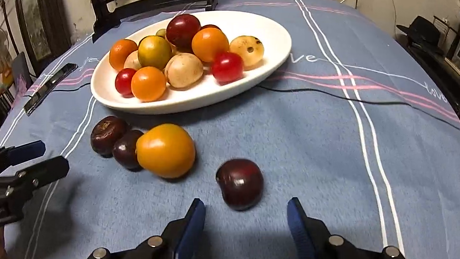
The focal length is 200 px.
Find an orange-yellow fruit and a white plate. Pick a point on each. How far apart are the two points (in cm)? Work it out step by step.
Orange-yellow fruit: pixel (165, 150), depth ≈ 11.7 cm
White plate: pixel (235, 24), depth ≈ 27.0 cm
Gap in the image plane ≈ 20.4 cm
Depth gap = 27.0 - 11.7 = 15.3 cm
Straight-line distance = sqrt(gap in the image plane^2 + depth gap^2) = sqrt(20.4^2 + 15.3^2) = 25.5 cm
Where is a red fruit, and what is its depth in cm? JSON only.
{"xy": [228, 65], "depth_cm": 17.5}
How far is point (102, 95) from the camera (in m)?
0.164
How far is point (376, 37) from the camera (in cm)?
29.1
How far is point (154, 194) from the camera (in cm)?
13.1
